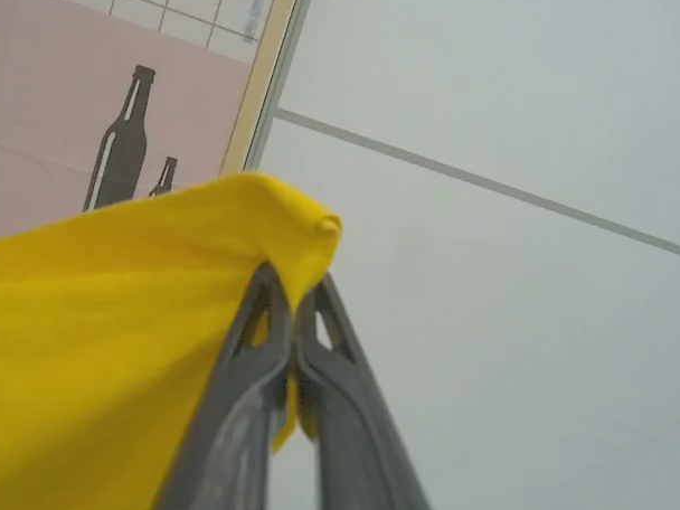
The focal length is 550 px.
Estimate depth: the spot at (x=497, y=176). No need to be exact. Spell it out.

Thirty-one inches.

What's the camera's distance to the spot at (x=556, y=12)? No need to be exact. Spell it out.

Twenty-nine inches.

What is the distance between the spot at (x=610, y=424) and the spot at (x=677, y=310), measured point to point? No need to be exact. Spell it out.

Eight inches.

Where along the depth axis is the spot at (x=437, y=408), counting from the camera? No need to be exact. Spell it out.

Thirty-four inches.

